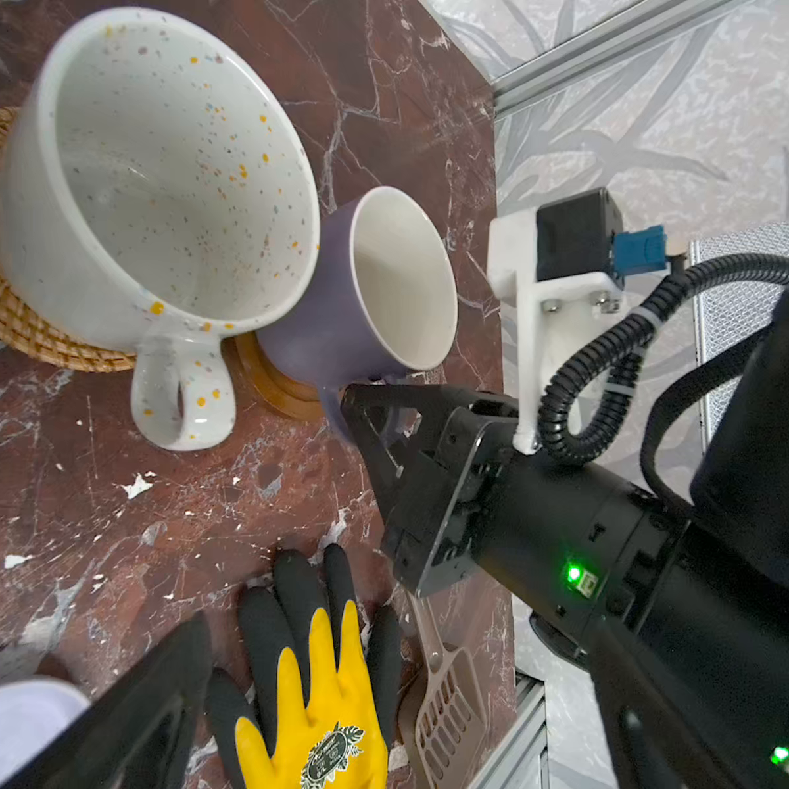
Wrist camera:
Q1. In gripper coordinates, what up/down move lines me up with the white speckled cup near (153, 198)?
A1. up 70 mm

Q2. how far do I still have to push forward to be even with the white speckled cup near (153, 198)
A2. 170 mm

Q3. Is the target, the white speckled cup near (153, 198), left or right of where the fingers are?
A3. left

